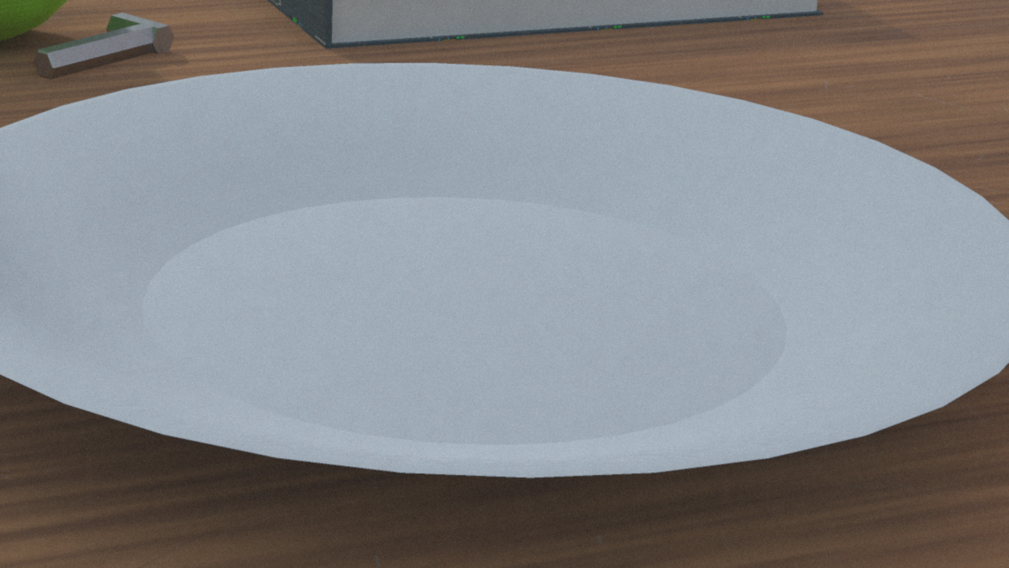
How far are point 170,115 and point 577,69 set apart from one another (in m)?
0.158

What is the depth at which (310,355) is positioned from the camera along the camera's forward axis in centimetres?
44.6

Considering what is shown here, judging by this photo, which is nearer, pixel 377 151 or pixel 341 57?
pixel 377 151

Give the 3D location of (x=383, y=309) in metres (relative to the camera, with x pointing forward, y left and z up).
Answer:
(0.470, 0.025, -0.005)

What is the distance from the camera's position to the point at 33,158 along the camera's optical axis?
504mm

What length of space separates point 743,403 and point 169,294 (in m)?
0.124

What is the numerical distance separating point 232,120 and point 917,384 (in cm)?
20.2

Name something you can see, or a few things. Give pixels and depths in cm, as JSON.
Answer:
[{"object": "plate", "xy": [487, 270], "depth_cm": 49.4}]

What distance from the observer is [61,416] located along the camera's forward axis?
425mm

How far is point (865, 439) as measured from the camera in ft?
1.417

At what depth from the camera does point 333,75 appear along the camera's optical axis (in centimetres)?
56.6

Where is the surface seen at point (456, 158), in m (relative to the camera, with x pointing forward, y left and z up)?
(0.549, 0.012, 0.031)

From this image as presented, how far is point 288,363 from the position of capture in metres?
0.442

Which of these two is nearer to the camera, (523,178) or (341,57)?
(523,178)

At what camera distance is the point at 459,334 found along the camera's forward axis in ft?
1.508

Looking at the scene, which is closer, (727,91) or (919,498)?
(919,498)

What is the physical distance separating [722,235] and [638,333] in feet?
0.196

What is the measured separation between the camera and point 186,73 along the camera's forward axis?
635 millimetres
